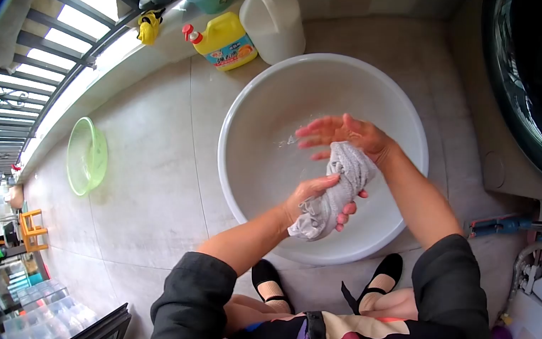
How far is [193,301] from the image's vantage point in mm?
231

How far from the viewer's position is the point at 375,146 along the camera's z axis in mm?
307

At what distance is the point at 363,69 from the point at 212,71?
51.2 cm

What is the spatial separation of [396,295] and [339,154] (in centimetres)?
30.3

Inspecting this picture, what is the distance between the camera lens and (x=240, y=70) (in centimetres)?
67.1

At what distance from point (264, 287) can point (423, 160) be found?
1.821ft

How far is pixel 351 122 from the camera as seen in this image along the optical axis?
27.8 centimetres

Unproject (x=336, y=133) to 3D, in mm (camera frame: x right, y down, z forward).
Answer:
(105, -59, 342)

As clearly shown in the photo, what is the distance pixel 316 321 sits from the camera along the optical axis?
0.818 feet

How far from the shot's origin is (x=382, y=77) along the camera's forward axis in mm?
385

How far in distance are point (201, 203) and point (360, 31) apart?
769mm

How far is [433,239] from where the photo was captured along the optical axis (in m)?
0.252

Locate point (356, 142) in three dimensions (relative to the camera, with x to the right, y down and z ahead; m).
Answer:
(0.137, -0.045, 0.333)

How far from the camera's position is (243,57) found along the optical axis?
0.605 metres

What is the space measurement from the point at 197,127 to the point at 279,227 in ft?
1.622

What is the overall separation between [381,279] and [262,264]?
0.357 meters

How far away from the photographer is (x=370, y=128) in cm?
28.8

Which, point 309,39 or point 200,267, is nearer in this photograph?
point 200,267

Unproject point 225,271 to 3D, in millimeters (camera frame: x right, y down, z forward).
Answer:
(-68, 146, 288)
